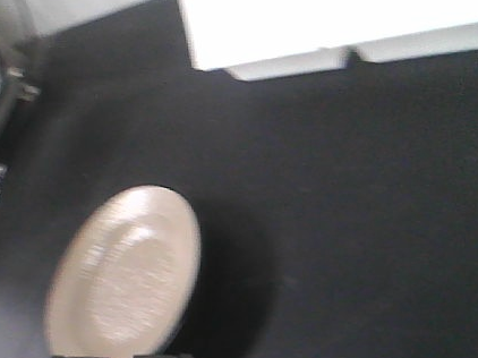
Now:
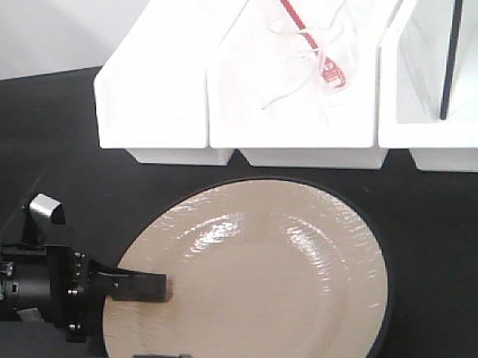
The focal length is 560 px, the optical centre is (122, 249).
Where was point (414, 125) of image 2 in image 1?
out of view
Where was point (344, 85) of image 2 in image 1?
out of view
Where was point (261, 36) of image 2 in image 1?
out of view
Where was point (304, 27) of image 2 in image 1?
out of view
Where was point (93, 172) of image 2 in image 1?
[194, 99]
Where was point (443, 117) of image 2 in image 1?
out of view
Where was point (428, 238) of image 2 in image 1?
out of view
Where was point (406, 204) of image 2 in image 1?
out of view
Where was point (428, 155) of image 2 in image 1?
out of view
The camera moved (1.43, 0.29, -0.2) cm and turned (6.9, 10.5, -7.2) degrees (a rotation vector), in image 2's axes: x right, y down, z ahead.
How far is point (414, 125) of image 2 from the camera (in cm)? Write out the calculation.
Same point in image 1: out of view, so can't triangulate
Estimated depth ≈ 42.6 cm
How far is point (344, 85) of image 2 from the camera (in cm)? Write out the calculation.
Same point in image 1: out of view, so can't triangulate
Estimated depth ≈ 56.4 cm
